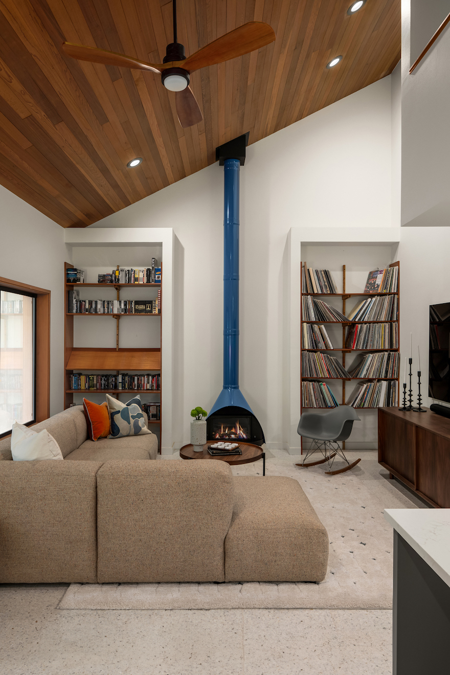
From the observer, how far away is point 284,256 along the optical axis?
5074mm

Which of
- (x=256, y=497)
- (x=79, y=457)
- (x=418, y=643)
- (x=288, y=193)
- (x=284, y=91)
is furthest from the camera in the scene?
(x=288, y=193)

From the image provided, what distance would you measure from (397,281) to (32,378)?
13.2ft

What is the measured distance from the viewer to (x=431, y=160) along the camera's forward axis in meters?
1.63

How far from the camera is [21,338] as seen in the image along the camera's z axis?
4.04 meters

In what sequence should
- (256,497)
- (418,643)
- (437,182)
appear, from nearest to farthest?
(418,643) < (437,182) < (256,497)

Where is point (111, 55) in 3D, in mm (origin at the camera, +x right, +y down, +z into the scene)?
(-546, -1354, 2027)

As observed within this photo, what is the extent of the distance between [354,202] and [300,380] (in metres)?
2.24

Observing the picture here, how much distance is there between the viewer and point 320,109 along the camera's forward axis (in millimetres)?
5055

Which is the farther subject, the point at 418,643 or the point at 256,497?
the point at 256,497

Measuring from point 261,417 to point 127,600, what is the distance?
3163 millimetres

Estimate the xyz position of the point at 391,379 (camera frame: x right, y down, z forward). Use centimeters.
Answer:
(186, 47, 473)

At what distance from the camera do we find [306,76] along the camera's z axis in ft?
13.5

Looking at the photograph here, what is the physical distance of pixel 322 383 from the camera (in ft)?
15.6

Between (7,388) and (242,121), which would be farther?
(242,121)

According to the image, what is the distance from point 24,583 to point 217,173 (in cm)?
446

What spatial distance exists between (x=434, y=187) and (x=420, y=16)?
31.9 inches

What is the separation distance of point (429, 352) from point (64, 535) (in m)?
3.42

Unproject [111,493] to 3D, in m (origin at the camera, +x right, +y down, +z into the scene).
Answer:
(-0.57, 0.78, 2.13)

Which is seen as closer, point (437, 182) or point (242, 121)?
point (437, 182)

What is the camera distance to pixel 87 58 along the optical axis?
204 centimetres

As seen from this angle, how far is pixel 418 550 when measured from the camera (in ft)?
3.41

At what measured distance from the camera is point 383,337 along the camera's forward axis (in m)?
4.75
